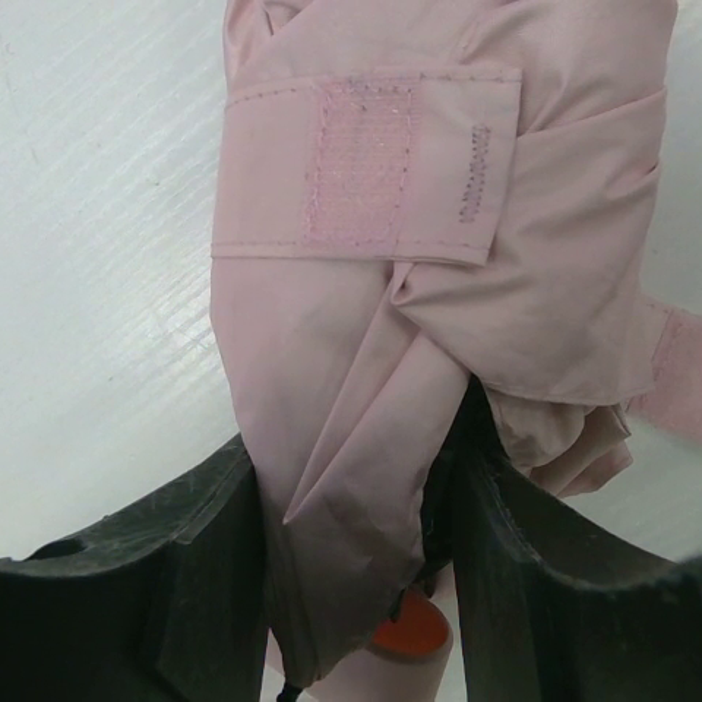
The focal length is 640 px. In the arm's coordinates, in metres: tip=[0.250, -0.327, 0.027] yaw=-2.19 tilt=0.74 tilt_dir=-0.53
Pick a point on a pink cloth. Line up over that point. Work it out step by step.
Pink cloth: pixel (445, 123)
Where the gripper would land: (371, 428)
Error right in the image: about 0.017 m
Error up in the image: about 0.059 m
Image right, in the arm's axes = (cos(yaw), sin(yaw)) = (cos(-2.19), sin(-2.19)) = (-0.580, -0.814)
Image up, in the arm's axes = (-sin(yaw), cos(yaw)) = (0.814, -0.580)
Move = error right * image right + error up * image up = 0.017 * (-0.580, -0.814) + 0.059 * (0.814, -0.580) = (0.038, -0.048) m
Target = tip + move = (0.250, -0.327) + (0.038, -0.048) = (0.288, -0.375) m
Length of the move = sqrt(0.038^2 + (-0.048)^2) = 0.061 m
Lined up before moving (within 0.02 m)? 0.061 >= 0.02, so no
